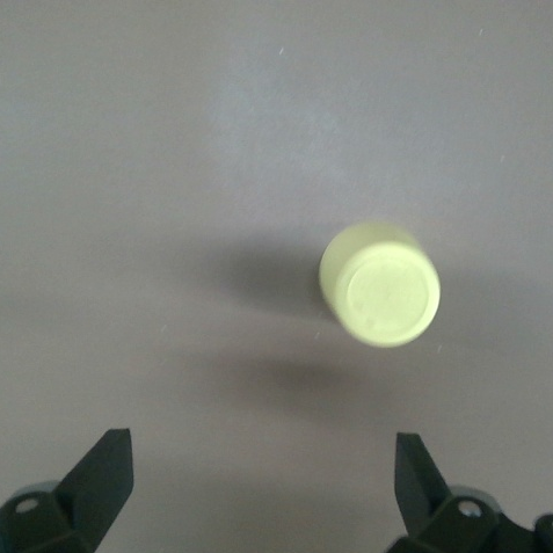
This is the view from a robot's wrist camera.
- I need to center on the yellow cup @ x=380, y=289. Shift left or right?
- Right, I think.
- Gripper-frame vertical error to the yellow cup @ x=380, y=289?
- The gripper should go 0.046 m up.
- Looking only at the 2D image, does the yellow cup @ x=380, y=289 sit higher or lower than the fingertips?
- In the 2D image, the yellow cup @ x=380, y=289 appears higher than the fingertips.
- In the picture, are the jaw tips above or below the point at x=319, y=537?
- In the picture, the jaw tips are above the point at x=319, y=537.
